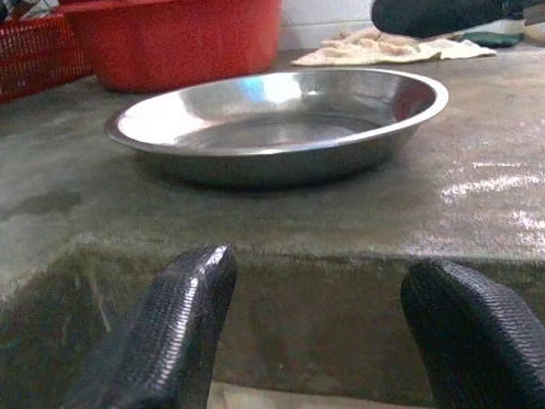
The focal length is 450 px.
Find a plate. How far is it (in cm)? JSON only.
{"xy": [280, 125], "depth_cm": 30.2}
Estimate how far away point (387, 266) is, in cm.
15.8
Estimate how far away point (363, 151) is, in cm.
19.2
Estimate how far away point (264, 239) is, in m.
0.176
